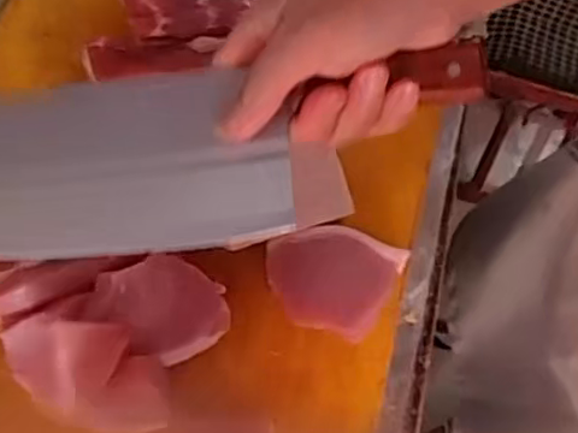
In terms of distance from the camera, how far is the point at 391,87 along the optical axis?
36.6 cm

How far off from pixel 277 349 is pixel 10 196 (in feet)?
0.659

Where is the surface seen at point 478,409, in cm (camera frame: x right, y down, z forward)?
(20.0, 20.4, 79.0)

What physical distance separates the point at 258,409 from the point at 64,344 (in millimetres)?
146

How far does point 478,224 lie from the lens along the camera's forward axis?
861 millimetres

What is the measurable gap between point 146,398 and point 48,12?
324 millimetres

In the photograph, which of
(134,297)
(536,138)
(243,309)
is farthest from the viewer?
(536,138)

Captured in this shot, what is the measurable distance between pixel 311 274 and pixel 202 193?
12.1 centimetres

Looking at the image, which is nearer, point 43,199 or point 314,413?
point 43,199

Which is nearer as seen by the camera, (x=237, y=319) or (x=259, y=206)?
(x=259, y=206)

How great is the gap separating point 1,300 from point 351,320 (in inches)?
8.64

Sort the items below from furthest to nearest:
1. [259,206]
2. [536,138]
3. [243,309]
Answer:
[536,138], [243,309], [259,206]

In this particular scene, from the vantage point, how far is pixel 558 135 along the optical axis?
167.5 cm

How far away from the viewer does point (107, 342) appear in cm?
40.5

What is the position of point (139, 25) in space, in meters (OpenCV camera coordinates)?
(-0.111, -0.141, 0.527)

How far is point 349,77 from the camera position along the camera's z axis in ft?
1.198

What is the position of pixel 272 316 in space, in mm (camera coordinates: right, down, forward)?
(-11, 68, 493)

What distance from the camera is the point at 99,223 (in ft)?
1.269

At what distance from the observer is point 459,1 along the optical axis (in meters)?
0.358

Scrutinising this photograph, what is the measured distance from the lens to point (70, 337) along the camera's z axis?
390 mm

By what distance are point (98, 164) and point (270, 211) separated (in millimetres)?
97

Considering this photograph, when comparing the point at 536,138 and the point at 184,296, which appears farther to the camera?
the point at 536,138

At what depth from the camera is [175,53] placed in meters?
0.539
